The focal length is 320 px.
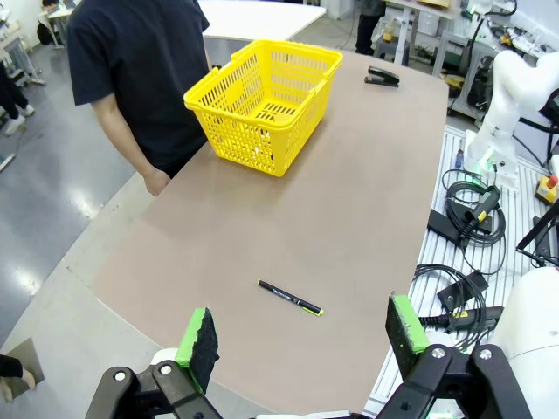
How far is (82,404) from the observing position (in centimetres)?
113.1

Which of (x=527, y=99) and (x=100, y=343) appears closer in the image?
(x=527, y=99)

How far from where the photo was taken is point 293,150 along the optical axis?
2.344ft

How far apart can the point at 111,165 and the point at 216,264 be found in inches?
75.69

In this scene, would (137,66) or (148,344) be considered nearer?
(137,66)

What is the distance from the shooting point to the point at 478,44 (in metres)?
1.683

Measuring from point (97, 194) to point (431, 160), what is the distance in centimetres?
203.8

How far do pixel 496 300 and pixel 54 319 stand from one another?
2.002 metres

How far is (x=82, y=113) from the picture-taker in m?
2.582

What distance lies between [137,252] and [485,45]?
2401mm

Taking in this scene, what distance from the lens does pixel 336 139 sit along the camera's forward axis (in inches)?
32.15

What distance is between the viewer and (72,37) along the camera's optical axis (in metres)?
0.533

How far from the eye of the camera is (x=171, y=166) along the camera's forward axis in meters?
0.909

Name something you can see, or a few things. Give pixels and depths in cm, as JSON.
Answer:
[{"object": "basket", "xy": [262, 103], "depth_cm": 89.9}, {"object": "pen", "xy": [289, 298], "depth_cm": 56.5}]

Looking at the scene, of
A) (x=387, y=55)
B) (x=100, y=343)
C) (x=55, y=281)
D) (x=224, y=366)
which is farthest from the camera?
(x=387, y=55)

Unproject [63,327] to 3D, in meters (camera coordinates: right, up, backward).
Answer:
(-1.172, -0.629, -1.364)

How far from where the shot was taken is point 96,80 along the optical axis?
24.08 inches

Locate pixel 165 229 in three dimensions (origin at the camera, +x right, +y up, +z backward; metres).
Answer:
(-0.248, -0.036, -0.668)
